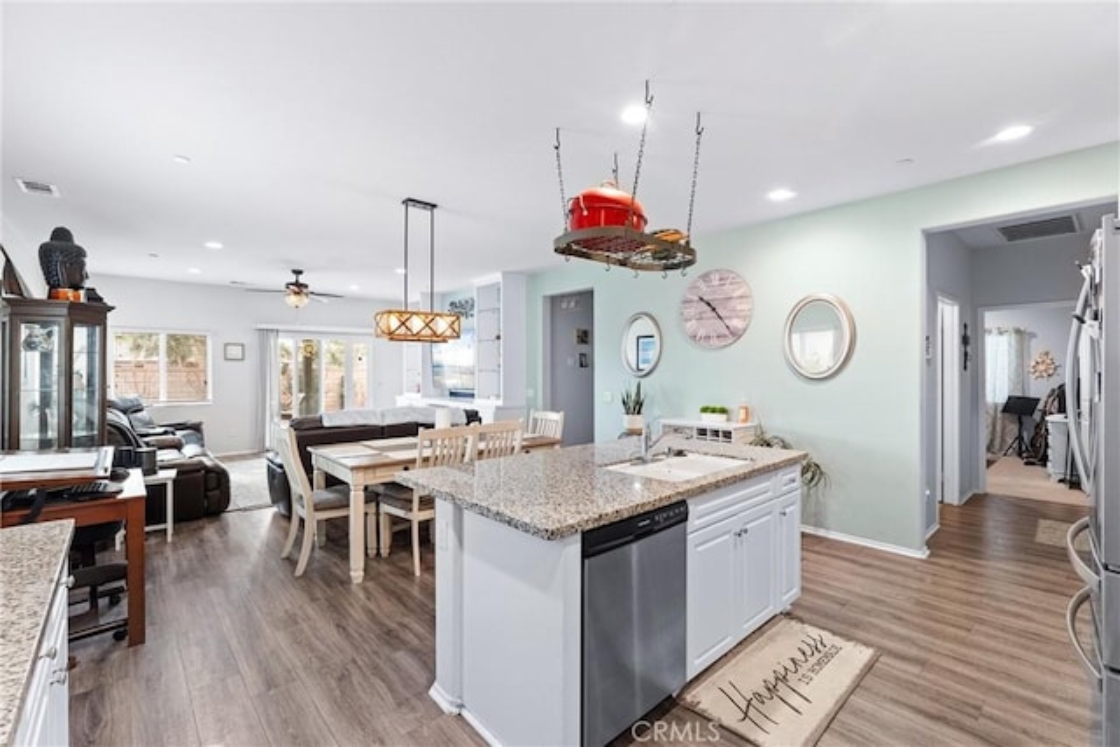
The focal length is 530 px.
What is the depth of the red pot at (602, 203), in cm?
205.5
